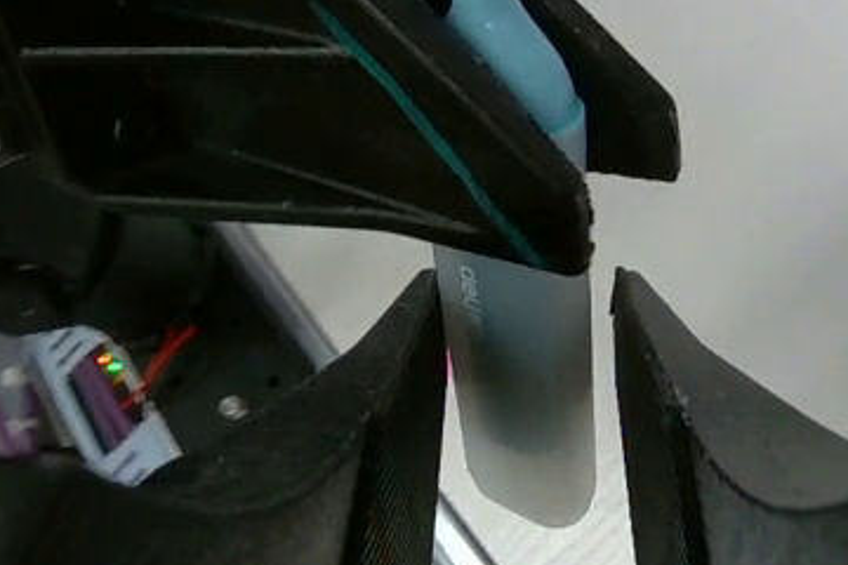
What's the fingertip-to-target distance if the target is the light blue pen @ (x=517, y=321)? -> Approx. 3.0 cm.
